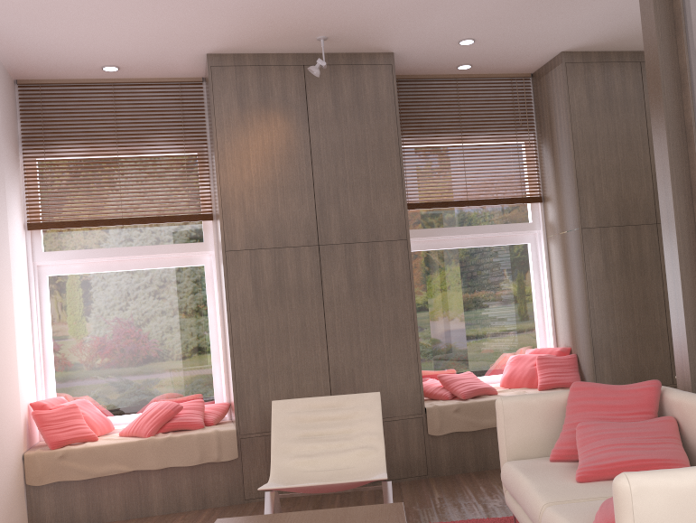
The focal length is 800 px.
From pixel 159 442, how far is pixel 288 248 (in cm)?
163

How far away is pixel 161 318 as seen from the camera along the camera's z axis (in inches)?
251

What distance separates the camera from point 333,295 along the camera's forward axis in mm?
5920

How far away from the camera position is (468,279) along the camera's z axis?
6.89m

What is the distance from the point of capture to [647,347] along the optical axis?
251 inches

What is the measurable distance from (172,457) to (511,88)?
4.15 metres

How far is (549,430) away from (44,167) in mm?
4218

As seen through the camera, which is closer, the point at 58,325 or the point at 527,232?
the point at 58,325

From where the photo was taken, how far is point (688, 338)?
4.15m

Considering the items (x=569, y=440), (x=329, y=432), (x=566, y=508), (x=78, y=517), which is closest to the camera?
(x=566, y=508)

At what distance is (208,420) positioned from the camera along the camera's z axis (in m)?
5.92

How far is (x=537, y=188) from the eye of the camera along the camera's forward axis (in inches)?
273

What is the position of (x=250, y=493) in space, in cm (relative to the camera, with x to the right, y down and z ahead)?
(-69, 165, 568)

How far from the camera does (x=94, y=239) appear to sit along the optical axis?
247 inches

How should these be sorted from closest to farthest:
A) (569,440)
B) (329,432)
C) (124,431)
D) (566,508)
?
(566,508) < (569,440) < (329,432) < (124,431)

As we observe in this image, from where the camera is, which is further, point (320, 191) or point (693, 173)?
point (320, 191)

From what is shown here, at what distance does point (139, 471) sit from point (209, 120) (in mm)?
2616

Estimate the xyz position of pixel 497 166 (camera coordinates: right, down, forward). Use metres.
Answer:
(1.31, -0.83, 6.97)

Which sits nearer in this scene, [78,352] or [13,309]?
[13,309]

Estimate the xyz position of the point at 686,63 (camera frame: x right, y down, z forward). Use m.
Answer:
(1.77, -1.04, 4.16)

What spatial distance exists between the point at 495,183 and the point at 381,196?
4.28 feet

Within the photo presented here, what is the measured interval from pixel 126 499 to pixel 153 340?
1299mm

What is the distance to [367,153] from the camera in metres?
6.06
